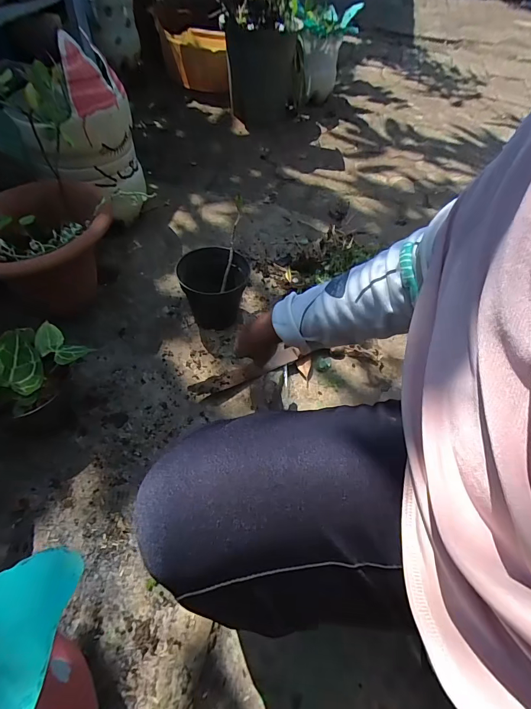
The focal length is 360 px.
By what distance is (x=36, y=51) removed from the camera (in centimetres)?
103.0

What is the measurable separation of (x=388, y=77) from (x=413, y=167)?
1172mm

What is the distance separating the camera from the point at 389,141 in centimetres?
150.4

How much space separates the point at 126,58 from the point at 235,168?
737mm

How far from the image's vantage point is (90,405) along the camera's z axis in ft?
2.065

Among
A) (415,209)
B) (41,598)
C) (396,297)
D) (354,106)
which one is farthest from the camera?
(354,106)

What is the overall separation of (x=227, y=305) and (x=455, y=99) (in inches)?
85.29

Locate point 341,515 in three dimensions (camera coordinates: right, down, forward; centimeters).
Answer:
(5.2, 11.0, 24.7)

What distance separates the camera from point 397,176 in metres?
1.347

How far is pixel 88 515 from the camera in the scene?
0.527 meters

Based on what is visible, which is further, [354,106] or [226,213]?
[354,106]

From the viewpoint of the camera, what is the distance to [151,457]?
0.593 meters

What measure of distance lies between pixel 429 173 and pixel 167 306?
1.177 m

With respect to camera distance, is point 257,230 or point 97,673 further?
point 257,230

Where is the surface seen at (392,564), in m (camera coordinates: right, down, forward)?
(0.094, 0.156, 0.266)

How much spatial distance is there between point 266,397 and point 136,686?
17.14 inches

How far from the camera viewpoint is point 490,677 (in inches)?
7.05

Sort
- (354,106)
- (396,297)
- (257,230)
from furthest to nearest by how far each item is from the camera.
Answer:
1. (354,106)
2. (257,230)
3. (396,297)

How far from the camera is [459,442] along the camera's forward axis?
0.197 m

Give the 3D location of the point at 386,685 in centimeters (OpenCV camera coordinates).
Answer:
(15.8, 43.1, 46.8)

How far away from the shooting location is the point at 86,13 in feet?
4.294

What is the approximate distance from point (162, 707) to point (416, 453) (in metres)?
0.447

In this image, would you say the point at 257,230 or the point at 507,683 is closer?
the point at 507,683
